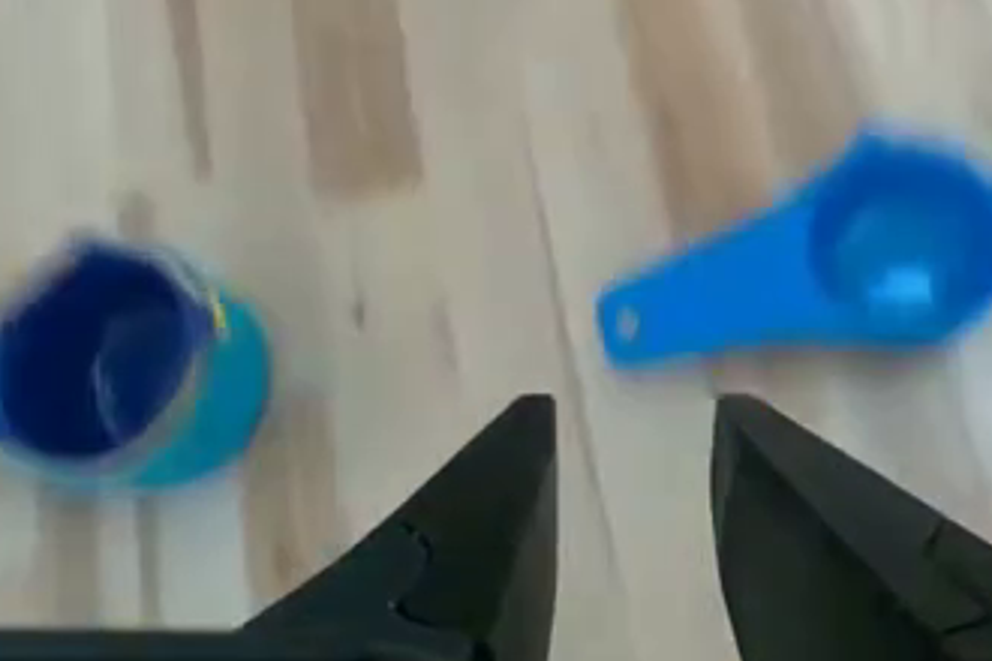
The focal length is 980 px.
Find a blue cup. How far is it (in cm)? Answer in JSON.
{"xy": [106, 386], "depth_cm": 35.7}
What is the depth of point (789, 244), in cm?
31.3
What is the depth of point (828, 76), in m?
0.36
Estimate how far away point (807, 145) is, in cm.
35.6
